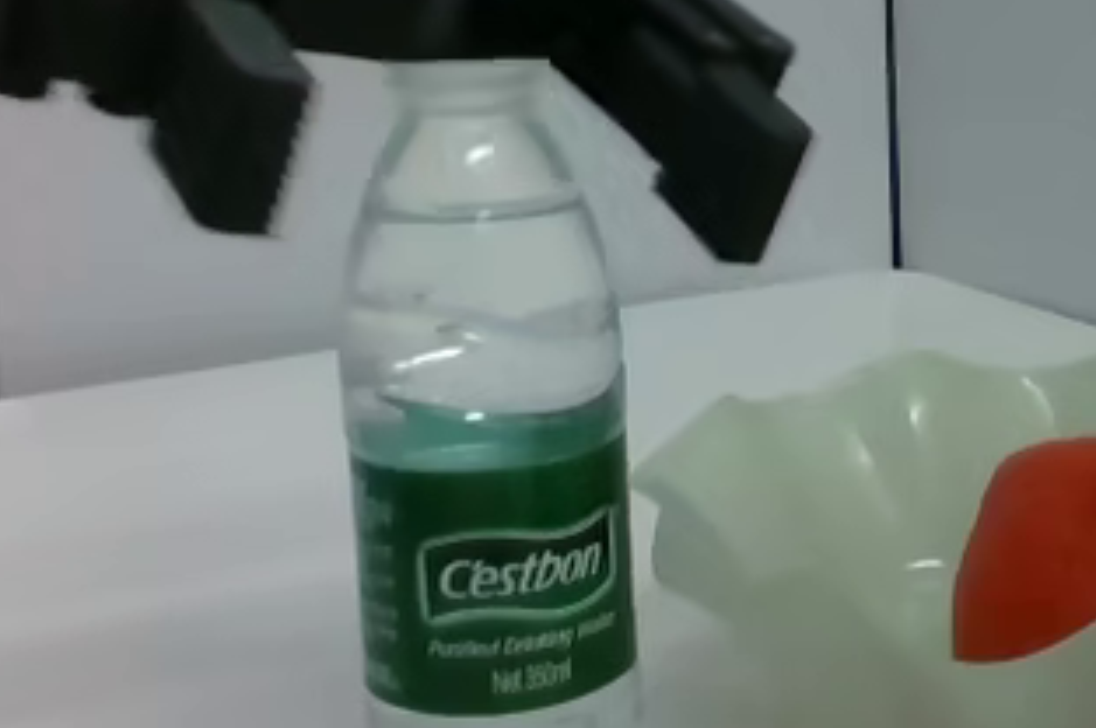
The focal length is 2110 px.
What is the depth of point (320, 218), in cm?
91.4
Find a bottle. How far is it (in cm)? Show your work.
Position in the image: (488, 463)
Edge pixels: (351, 456), (623, 436)
Size in pixels = sqrt((623 - 351)^2 + (456 - 436)^2) = 273 px
Physical size ≈ 5.6 cm
Distance = focal length * physical size / size in pixels = 2110 * 5.6 / 273 = 43.3 cm
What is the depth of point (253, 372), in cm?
85.5
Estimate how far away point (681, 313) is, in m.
0.943
